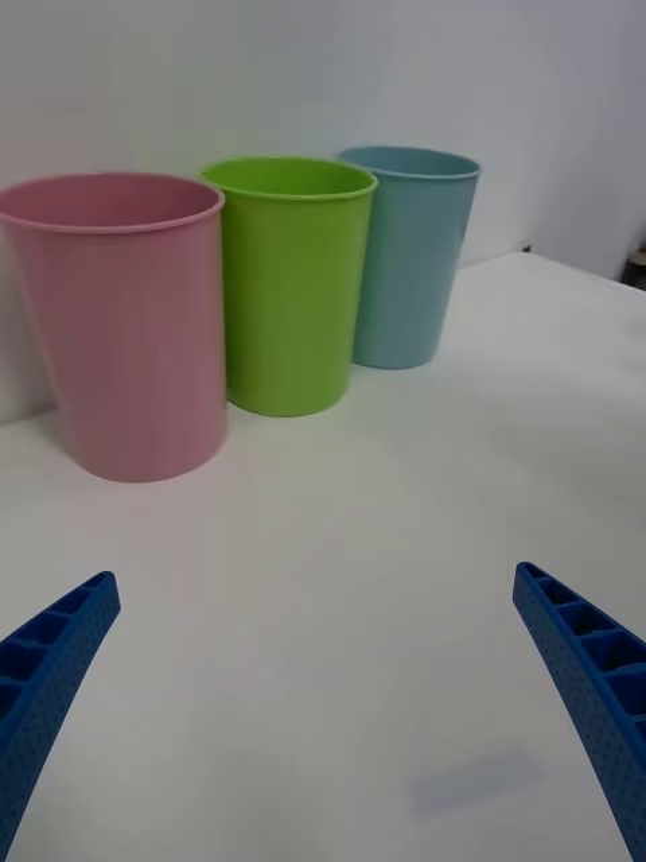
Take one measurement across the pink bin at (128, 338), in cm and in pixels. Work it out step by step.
Actual size ≈ 26.6 cm
Edge pixels: (111, 173), (115, 481)
Apparent size = √((115 - 111)² + (481 - 173)²) = 308 px
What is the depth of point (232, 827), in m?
0.264
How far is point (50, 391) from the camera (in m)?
0.540
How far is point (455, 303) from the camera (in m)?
0.820
